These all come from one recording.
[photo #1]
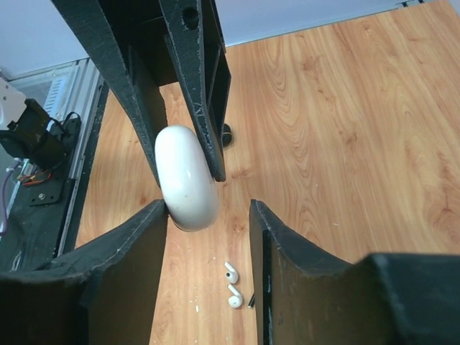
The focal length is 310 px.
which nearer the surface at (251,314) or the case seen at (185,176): The case seen at (185,176)
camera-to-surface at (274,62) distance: 61.7 cm
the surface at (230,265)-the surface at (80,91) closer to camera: The surface at (230,265)
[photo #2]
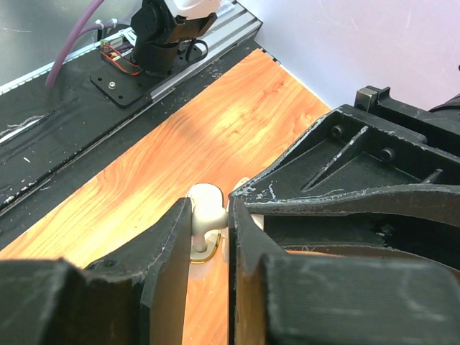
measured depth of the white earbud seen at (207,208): 14.5 cm
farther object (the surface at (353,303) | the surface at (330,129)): The surface at (330,129)
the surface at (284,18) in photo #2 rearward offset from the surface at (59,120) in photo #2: 26.4 cm
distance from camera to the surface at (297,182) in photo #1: 47.4 cm
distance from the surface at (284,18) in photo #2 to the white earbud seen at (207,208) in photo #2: 62.5 cm
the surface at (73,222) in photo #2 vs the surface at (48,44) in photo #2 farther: The surface at (48,44) in photo #2
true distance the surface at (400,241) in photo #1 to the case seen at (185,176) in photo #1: 36.8 cm
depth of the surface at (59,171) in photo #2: 36.3 cm
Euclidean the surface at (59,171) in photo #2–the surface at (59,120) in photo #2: 7.2 cm
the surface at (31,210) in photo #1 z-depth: 55.2 cm
